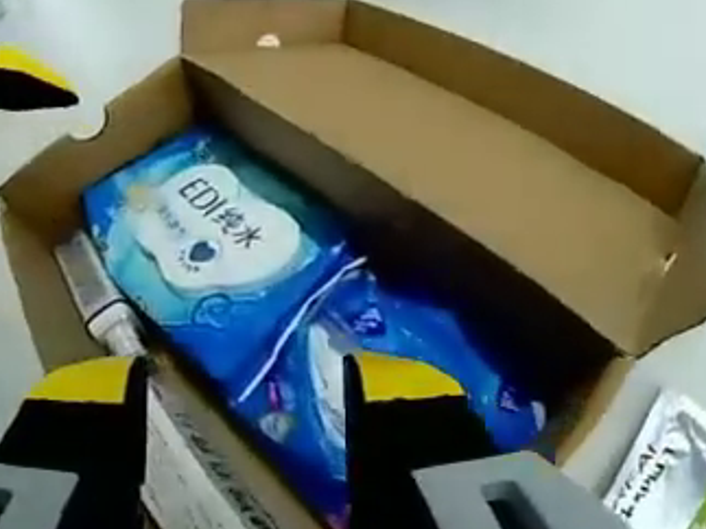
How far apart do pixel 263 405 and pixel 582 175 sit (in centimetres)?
20.5

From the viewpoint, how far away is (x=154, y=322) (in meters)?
0.22

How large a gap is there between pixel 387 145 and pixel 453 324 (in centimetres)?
8.7

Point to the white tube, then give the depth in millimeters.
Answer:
[197, 503], 146 millimeters

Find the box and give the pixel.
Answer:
(460, 154)

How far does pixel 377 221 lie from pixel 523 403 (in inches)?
4.00

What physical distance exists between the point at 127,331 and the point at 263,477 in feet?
0.35

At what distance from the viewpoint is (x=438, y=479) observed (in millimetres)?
67

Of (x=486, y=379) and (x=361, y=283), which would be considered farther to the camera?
(x=361, y=283)

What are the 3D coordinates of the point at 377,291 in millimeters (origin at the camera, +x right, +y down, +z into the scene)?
(11, 12, 206)

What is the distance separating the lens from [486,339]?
0.596ft

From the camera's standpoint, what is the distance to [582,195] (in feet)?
0.72

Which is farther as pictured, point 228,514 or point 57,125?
point 57,125

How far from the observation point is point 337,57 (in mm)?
316

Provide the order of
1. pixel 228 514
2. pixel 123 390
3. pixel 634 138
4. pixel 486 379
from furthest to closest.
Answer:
pixel 634 138, pixel 486 379, pixel 228 514, pixel 123 390

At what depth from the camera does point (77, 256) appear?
25.7 centimetres

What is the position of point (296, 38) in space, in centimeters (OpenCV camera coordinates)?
(-3.9, -17.2, 32.0)

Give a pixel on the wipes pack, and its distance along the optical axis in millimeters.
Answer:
(197, 241), 239 millimeters

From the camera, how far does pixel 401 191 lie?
0.582ft

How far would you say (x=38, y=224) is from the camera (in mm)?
249
